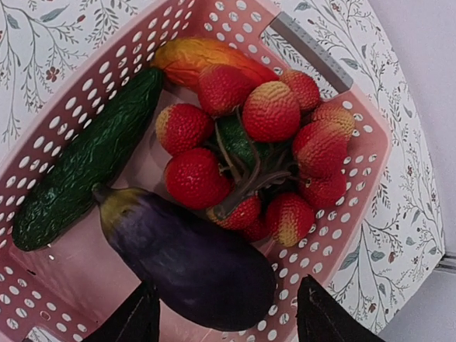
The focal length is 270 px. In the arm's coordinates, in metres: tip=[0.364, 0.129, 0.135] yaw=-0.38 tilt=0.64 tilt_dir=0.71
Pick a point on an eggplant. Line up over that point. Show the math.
Eggplant: pixel (192, 260)
Where the gripper would land: (194, 253)
Error right in the image ~ -0.002 m
Error up in the image ~ -0.004 m
Image right, in the arm's axes = (cos(yaw), sin(yaw)) = (cos(-0.38), sin(-0.38)) = (0.929, -0.371)
Image up, in the arm's axes = (-sin(yaw), cos(yaw)) = (0.371, 0.929)
Move = error right * image right + error up * image up = -0.002 * (0.929, -0.371) + (-0.004) * (0.371, 0.929) = (-0.003, -0.003) m
Target = tip + move = (0.364, 0.129) + (-0.003, -0.003) = (0.361, 0.126) m
Length of the move = sqrt((-0.003)**2 + (-0.003)**2) = 0.004 m
Already lined up (within 0.02 m)? 0.004 < 0.02, so yes
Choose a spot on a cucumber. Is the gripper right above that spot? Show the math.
Cucumber: pixel (83, 175)
Where the gripper would land: (194, 253)
Error right in the image ~ -0.070 m
Error up in the image ~ 0.048 m
Image right, in the arm's axes = (cos(yaw), sin(yaw)) = (cos(-0.38), sin(-0.38)) = (0.929, -0.371)
Image up, in the arm's axes = (-sin(yaw), cos(yaw)) = (0.371, 0.929)
Move = error right * image right + error up * image up = -0.070 * (0.929, -0.371) + 0.048 * (0.371, 0.929) = (-0.047, 0.071) m
Target = tip + move = (0.364, 0.129) + (-0.047, 0.071) = (0.317, 0.200) m
Length of the move = sqrt((-0.047)**2 + 0.071**2) = 0.085 m
Lined up (within 0.02 m)? 0.085 >= 0.02, so no
